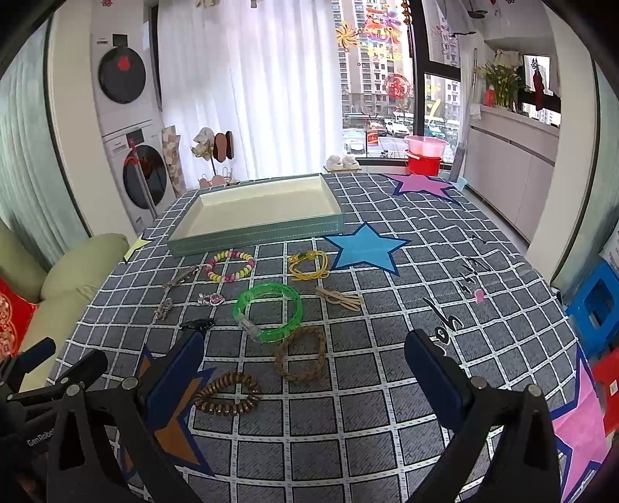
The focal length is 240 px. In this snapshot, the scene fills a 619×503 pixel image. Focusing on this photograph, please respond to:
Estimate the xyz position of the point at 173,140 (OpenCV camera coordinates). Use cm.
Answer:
(-106.3, -101.1, 154.7)

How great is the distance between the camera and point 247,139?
1.78 m

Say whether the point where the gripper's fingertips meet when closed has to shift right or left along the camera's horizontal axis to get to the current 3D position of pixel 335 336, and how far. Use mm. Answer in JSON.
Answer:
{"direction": "right", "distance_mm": 31}

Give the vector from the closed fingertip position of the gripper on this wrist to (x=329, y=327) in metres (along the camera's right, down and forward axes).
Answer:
(0.025, 0.028, 0.106)

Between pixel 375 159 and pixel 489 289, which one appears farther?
pixel 375 159

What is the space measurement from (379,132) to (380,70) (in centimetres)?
61.1

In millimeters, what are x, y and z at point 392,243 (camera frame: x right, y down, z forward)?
(134, -31, 339)

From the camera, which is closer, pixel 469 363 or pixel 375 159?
pixel 469 363

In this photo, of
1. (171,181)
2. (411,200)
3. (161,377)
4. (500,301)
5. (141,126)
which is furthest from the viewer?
(171,181)

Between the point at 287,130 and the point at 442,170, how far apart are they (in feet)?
4.81

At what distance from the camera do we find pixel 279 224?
346 mm

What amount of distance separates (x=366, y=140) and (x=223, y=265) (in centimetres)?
204.9

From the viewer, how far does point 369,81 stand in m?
1.53

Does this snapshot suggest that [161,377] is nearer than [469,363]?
Yes

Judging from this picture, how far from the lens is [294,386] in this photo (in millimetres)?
189

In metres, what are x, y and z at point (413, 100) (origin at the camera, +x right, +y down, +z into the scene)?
(1.002, -1.480, 1.602)

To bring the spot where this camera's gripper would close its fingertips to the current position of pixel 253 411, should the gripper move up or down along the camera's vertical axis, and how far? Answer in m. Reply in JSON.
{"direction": "down", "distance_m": 0.088}

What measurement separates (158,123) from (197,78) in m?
0.52

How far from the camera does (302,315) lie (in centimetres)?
24.9

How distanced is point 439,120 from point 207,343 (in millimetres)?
2453

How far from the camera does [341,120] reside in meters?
1.65

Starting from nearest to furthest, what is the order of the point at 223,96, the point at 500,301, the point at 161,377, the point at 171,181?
the point at 161,377, the point at 500,301, the point at 223,96, the point at 171,181

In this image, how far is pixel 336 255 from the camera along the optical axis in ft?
1.07

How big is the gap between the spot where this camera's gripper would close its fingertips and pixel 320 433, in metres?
0.10

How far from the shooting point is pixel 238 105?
158.6cm

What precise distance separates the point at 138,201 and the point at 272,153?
3.773 ft
